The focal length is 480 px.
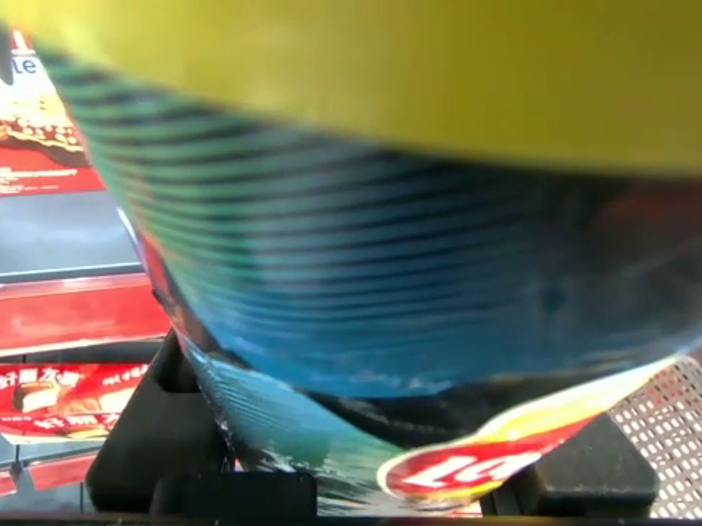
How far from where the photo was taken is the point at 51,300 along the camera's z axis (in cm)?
25.1

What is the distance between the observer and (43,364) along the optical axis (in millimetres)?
496

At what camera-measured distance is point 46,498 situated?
0.547 meters

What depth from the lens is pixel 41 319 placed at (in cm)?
25.3

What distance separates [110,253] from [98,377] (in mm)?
302

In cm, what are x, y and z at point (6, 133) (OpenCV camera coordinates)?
(-18.0, -6.8, 23.5)

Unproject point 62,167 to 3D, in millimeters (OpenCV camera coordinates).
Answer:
(-167, -56, 264)

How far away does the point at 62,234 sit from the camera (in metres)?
0.266

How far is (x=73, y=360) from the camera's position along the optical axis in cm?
53.0

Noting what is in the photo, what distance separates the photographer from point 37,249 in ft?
0.843

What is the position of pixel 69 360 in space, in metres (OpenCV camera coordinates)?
(-0.325, 0.113, 0.529)

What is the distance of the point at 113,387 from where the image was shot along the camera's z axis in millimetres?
502

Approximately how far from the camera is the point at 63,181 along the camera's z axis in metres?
0.273
